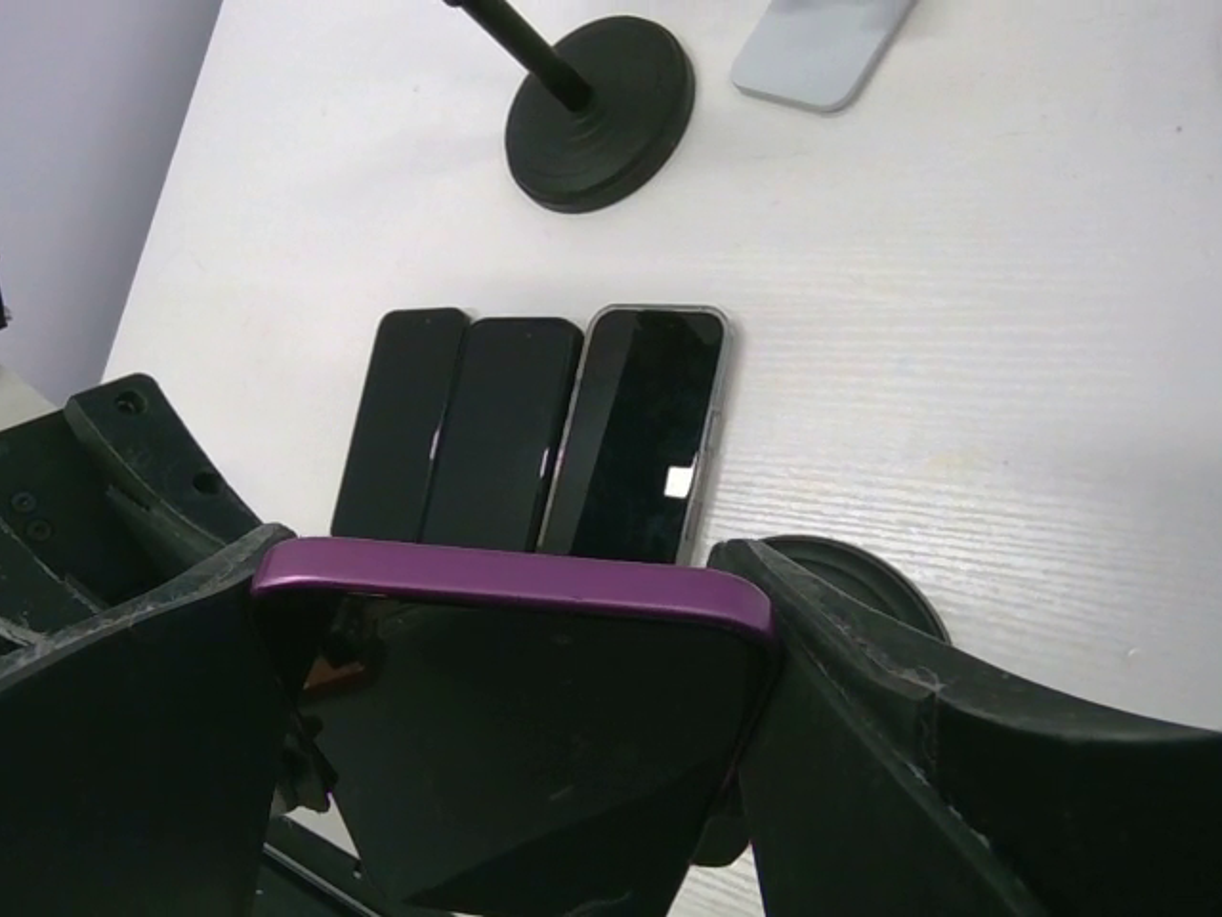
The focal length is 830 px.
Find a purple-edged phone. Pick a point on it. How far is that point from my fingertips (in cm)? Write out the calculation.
Where the fingertips would meet: at (510, 556), depth ≈ 14.9 cm
Purple-edged phone: at (533, 726), depth ≈ 11.4 cm
Ahead = object depth - fingertip depth = 11.4 - 14.9 = -3.5 cm
Right of the fingertips ≈ 0.4 cm
Down from the fingertips ≈ 2.0 cm
Straight-line distance = √(ahead² + right² + down²) = √((-3.5)² + 0.4² + 2.0²) = 4.1 cm
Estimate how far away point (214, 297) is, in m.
0.626
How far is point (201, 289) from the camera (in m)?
0.640
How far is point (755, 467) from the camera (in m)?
0.360
